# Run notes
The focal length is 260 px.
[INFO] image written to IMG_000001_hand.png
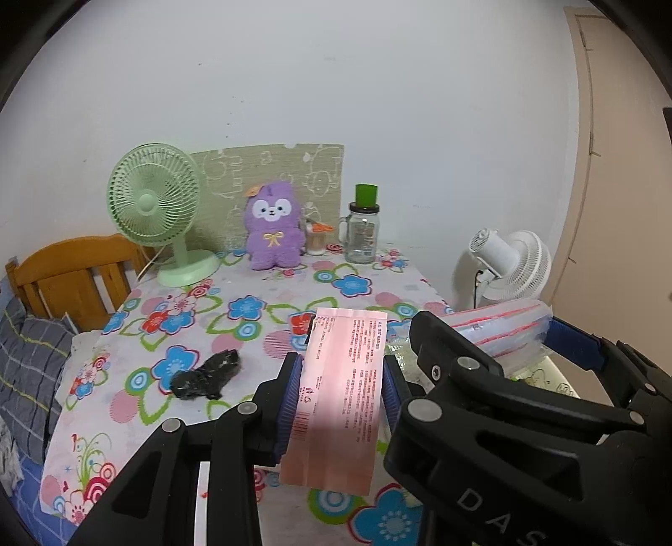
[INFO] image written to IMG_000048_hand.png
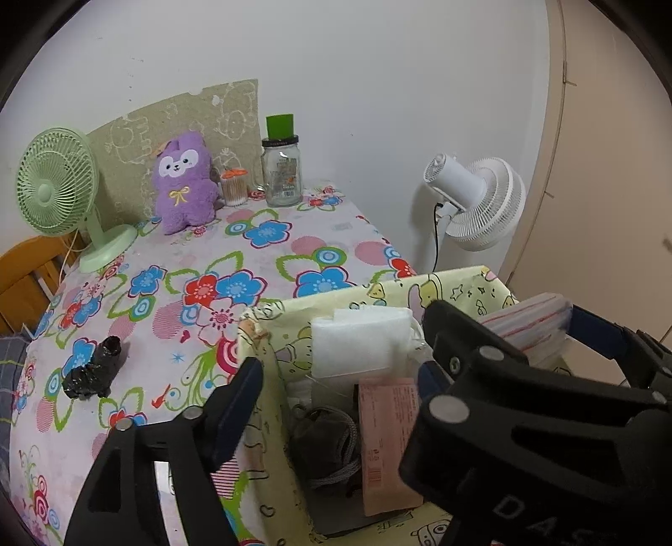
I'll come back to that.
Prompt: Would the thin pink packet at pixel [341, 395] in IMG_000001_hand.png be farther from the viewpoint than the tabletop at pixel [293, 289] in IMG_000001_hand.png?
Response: nope

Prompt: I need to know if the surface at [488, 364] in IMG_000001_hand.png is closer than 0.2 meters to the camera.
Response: yep

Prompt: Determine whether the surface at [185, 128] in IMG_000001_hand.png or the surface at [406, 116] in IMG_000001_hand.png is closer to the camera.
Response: The nearer one is the surface at [185, 128] in IMG_000001_hand.png.

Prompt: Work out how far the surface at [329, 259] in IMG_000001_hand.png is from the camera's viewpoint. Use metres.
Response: About 0.647 meters.

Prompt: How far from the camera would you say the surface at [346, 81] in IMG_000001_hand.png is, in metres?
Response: 0.500 meters or so.

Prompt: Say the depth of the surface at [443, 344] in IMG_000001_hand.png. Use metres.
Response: 0.090 meters or so.

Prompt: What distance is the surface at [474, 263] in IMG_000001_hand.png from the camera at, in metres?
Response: Close to 0.889 meters.

